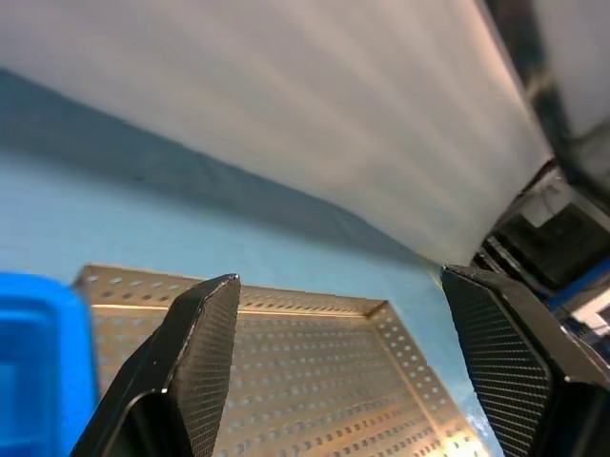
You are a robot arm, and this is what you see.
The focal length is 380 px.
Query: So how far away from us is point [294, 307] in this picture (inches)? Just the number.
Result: 16.4
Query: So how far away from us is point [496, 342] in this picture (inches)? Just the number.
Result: 3.0
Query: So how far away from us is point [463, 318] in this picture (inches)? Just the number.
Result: 3.7
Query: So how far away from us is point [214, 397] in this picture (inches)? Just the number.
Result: 3.2
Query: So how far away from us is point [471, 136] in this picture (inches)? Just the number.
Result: 34.1
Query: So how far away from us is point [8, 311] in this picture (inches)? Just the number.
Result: 7.3
